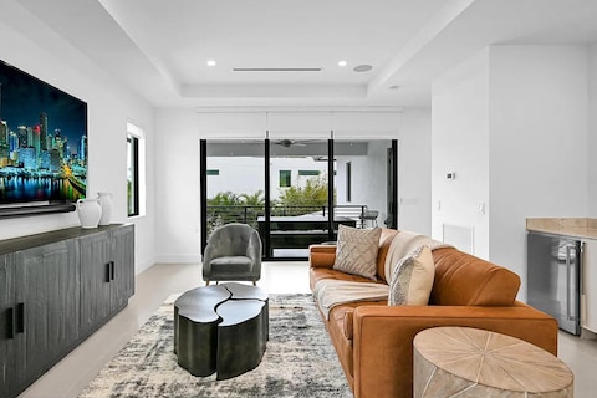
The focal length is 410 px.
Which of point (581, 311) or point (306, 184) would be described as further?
point (306, 184)

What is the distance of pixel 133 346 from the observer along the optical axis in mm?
3077

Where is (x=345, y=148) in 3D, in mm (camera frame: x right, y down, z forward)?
(806, -889, 7351)

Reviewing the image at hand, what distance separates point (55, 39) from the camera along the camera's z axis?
3.53 m

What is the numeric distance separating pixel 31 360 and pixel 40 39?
258cm

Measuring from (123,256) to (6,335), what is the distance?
6.11 ft

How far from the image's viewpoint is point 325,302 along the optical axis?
118 inches

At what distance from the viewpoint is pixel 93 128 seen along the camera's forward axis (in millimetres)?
4432

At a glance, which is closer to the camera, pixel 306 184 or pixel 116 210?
pixel 116 210

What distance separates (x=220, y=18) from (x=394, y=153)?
4360mm

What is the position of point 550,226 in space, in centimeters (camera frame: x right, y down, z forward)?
(248, 28, 427)

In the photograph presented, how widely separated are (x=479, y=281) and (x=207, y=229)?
18.1 ft

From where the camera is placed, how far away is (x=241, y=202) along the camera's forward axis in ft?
23.6

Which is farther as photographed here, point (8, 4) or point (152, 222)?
point (152, 222)

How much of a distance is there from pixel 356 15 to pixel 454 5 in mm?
859

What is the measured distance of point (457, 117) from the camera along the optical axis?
4.91 metres

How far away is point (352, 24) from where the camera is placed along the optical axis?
4148mm

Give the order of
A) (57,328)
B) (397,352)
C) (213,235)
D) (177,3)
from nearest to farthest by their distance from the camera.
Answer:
(397,352) < (57,328) < (177,3) < (213,235)

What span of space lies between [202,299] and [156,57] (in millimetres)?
3001

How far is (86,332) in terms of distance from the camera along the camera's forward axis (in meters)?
3.22

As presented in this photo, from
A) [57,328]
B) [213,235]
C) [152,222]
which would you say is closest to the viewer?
[57,328]

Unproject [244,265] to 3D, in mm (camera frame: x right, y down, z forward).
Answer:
(-614, 746, 4545)

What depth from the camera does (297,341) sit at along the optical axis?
10.7 ft
